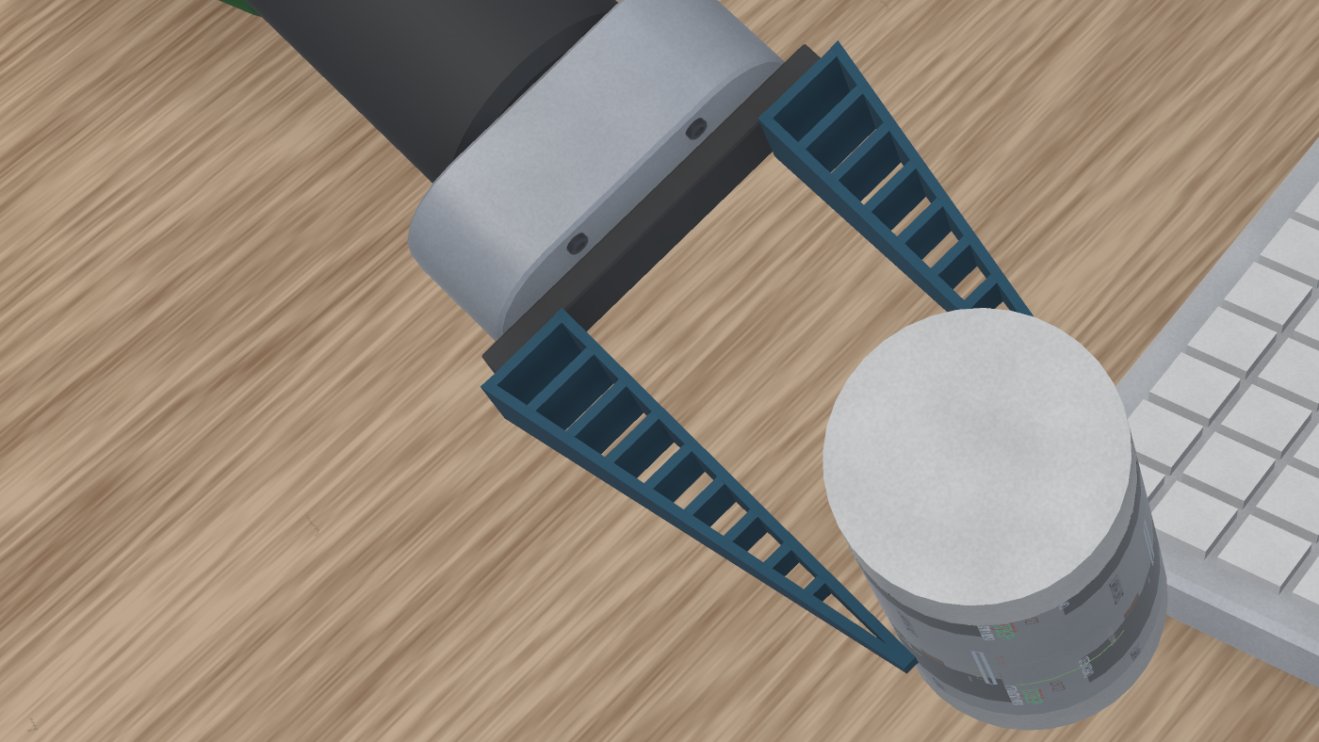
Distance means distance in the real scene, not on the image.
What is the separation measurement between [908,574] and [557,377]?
120mm

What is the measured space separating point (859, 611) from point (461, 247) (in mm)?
111

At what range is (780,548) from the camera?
2.573 feet

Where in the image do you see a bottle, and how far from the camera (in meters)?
(1000,515), 0.704 meters

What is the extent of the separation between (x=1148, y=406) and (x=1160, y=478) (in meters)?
0.023

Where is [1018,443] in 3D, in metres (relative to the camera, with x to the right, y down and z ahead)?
(0.065, 0.013, 0.707)

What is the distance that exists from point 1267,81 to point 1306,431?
143mm

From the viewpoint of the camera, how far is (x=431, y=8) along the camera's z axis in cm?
81.0

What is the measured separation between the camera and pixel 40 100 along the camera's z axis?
1.022 metres

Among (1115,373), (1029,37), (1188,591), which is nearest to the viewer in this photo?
(1188,591)

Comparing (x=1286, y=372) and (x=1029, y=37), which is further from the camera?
(x=1029, y=37)

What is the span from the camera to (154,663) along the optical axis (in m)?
0.887

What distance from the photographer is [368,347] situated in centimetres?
95.9

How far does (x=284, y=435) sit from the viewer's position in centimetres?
93.8

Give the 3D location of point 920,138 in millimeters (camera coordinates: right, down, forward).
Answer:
(68, -60, 1016)

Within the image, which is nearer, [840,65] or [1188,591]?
[840,65]

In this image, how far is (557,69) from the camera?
0.805 meters

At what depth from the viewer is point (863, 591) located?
0.905 meters
